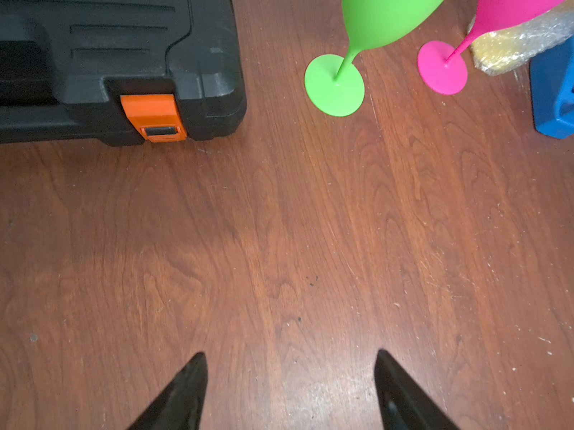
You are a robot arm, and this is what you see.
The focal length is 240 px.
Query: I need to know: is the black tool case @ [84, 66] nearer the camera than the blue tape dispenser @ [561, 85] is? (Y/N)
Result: Y
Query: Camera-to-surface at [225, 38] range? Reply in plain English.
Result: The surface at [225, 38] sits 18 cm from the camera.
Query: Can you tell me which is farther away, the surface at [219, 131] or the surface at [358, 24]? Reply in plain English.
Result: Comparing how far the surface at [219, 131] and the surface at [358, 24] are from the camera, the farther is the surface at [219, 131].
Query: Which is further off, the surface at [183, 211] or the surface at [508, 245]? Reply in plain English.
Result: Seen from the camera, of the surface at [183, 211] and the surface at [508, 245] the further one is the surface at [508, 245].
